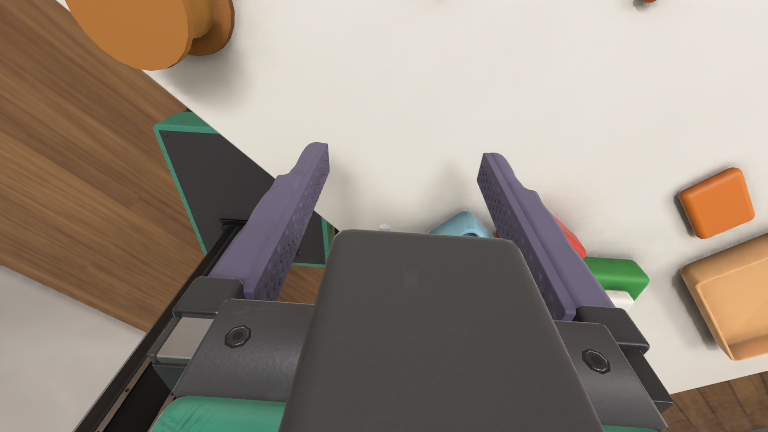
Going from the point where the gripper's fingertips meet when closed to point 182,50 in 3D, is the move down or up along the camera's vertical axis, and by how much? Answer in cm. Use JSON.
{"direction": "up", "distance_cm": 5.2}

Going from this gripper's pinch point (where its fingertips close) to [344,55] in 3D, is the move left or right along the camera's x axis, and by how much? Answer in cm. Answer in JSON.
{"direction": "left", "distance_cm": 3.6}

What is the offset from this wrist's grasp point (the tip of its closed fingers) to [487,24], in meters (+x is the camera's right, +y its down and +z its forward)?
(0.050, -0.083, 0.015)

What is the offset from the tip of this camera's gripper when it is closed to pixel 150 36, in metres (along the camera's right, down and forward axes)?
(-0.124, -0.058, -0.018)

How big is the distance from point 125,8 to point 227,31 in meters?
0.05

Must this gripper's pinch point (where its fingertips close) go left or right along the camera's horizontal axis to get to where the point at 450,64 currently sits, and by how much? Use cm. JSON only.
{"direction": "right", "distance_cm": 3.1}

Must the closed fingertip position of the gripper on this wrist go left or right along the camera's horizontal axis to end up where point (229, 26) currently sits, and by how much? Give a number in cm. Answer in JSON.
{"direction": "left", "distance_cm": 10.3}

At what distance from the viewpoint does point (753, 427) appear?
1976 mm

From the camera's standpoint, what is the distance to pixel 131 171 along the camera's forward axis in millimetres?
1075

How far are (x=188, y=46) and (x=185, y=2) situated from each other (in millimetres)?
19

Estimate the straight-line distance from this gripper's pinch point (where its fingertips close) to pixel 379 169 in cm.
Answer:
7.6

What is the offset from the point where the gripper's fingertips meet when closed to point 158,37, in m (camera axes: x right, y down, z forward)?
(-0.120, -0.057, -0.018)

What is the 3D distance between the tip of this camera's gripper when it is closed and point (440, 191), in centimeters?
9.1

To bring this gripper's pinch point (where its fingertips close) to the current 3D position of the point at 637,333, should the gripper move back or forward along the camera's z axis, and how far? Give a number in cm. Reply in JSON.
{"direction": "back", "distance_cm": 9.3}

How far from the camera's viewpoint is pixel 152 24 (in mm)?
145

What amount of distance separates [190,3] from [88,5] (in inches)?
1.66

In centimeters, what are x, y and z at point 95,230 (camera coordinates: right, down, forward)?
(-117.5, 5.9, 124.9)

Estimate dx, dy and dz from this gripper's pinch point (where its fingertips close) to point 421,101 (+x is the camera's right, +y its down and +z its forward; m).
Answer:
(0.015, -0.048, 0.042)

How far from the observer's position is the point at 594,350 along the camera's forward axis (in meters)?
0.06

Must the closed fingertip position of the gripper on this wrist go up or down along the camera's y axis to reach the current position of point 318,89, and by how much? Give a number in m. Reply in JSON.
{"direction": "up", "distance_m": 0.056}
